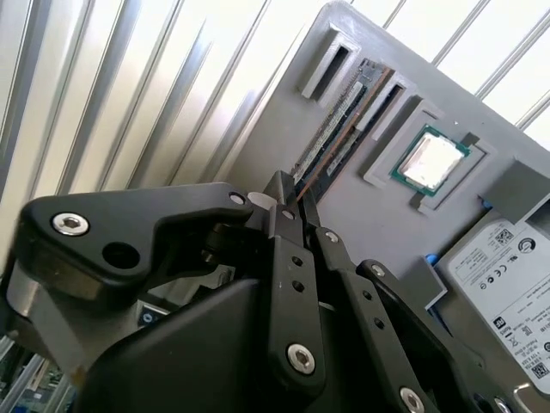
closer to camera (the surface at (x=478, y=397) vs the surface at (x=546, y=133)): The surface at (x=478, y=397).
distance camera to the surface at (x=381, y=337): 0.078m.
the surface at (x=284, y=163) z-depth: 0.221m.
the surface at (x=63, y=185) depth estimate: 0.231m.
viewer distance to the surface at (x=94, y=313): 0.064m.
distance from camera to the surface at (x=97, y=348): 0.059m.
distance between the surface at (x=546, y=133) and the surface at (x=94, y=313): 0.275m.
